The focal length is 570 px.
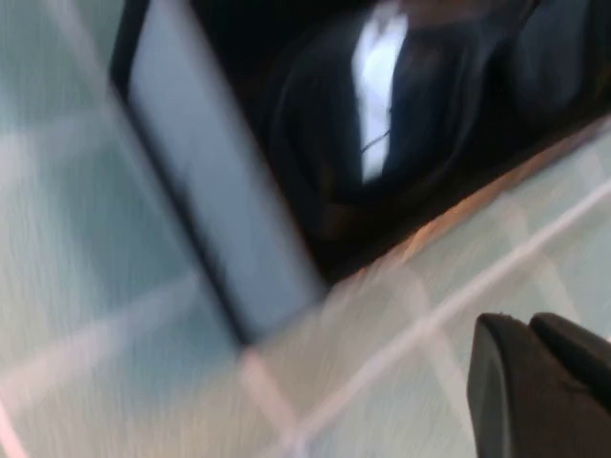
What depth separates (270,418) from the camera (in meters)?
0.14

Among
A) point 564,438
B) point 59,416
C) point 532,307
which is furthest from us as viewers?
point 532,307

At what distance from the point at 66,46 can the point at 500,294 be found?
0.461 ft

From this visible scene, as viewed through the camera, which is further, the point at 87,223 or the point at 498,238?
the point at 498,238

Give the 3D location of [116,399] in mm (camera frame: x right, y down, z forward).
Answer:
(-42, 37, 131)

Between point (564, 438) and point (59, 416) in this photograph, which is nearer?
point (564, 438)

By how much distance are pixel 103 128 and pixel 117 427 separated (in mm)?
73

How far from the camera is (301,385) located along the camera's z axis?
0.471 feet

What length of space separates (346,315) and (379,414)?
0.03m

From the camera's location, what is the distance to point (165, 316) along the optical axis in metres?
0.14

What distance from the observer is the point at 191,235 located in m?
0.14

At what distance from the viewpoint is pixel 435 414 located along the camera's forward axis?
0.15 meters

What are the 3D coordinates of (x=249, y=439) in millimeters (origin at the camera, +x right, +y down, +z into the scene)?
(-12, 47, 136)

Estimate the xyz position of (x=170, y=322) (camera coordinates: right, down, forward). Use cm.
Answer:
(-3.2, 2.1, 14.0)

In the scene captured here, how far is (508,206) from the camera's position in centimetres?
18.7

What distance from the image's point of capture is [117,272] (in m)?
0.14

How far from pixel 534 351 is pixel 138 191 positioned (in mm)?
99

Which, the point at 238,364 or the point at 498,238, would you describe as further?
the point at 498,238

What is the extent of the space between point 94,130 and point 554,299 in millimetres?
145

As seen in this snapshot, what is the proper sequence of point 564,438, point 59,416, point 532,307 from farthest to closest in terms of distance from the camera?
point 532,307 > point 59,416 > point 564,438

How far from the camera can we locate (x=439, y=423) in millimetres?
155

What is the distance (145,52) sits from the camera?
0.12 meters
